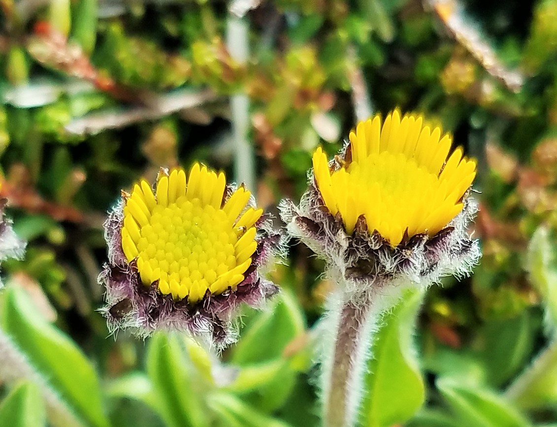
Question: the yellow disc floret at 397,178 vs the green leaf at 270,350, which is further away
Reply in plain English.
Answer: When the yellow disc floret at 397,178 and the green leaf at 270,350 are compared by camera distance, the farther is the green leaf.

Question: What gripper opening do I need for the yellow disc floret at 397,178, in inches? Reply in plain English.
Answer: To grasp the yellow disc floret at 397,178, the gripper must open about 0.4 in.

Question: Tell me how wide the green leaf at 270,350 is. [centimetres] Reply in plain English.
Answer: From the image, the width of the green leaf at 270,350 is estimated at 0.6 cm.

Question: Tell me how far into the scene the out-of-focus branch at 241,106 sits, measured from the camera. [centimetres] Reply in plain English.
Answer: From the viewpoint of this photo, the out-of-focus branch at 241,106 is 8.7 cm away.

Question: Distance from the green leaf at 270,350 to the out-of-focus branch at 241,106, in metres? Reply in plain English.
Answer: The distance of the out-of-focus branch at 241,106 from the green leaf at 270,350 is about 0.025 m.

